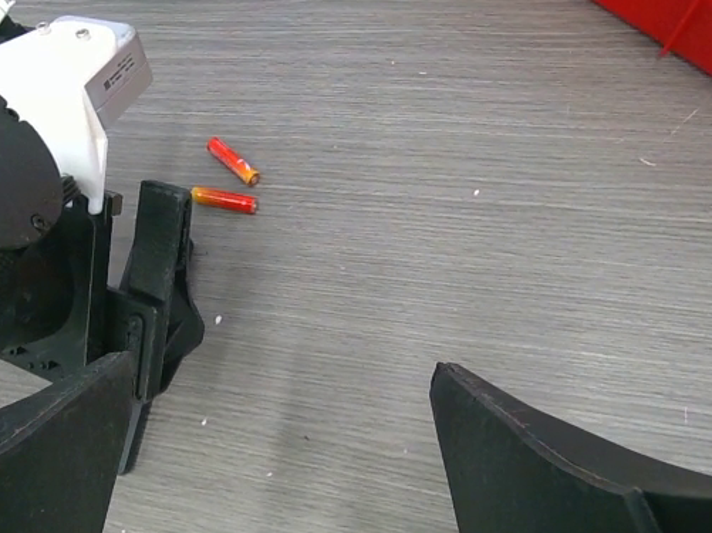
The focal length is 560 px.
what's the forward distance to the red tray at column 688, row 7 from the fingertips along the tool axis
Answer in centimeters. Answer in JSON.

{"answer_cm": 22.8}

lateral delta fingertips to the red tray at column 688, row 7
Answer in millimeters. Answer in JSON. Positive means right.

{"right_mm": 213}

